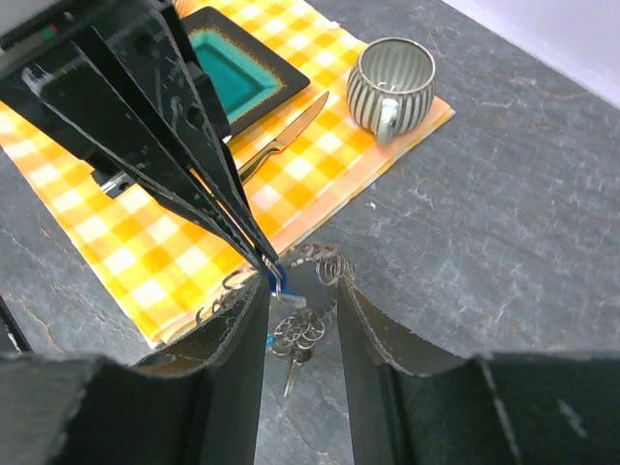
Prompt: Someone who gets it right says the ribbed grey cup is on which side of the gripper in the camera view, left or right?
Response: Right.

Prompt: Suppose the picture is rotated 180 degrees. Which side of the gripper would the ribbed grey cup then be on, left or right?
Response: Left.

